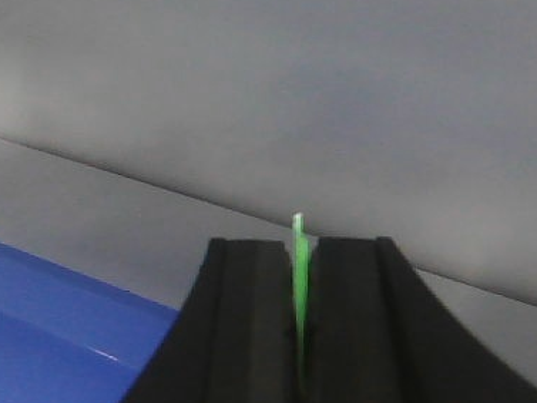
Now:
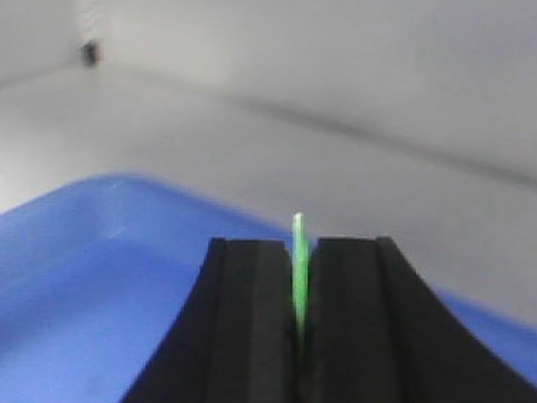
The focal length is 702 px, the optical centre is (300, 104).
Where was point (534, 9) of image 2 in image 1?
[341, 95]
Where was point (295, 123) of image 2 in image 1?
[141, 184]
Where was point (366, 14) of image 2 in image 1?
[205, 91]
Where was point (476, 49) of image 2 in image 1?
[296, 125]
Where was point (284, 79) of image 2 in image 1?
[131, 144]
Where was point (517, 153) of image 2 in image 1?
[329, 214]
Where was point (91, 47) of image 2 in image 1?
out of view
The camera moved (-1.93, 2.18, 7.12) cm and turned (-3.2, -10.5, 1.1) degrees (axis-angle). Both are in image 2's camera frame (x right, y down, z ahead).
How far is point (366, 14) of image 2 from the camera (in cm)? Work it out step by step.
Same point in image 1: (205, 91)
Lens distortion: small
Corrected for the turn = (205, 91) rotated by (3.2, 10.5, -1.1) degrees = (334, 52)
Shift in y = 52 - 14 = 38 px
Pixels from centre = 52 - 104 = -52 px
Depth = (focal length * move down - pixels from centre * move ahead) / shift = (702 * 2.18 - (-52) * 7.12) / 38 = (1530.36 - (-370.24)) / 38 = 1900.6 / 38 = 50.0 cm
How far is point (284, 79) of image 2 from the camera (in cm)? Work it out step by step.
Same point in image 1: (131, 144)
Lens distortion: small
Corrected for the turn = (131, 144) rotated by (3.2, 10.5, -1.1) degrees = (263, 106)
Shift in y = 106 - 79 = 27 px
Pixels from centre = 106 - 104 = 2 px
Depth = (focal length * move down - pixels from centre * move ahead) / shift = (702 * 2.18 - 2 * 7.12) / 27 = (1530.36 - 14.24) / 27 = 1516.12 / 27 = 56.2 cm
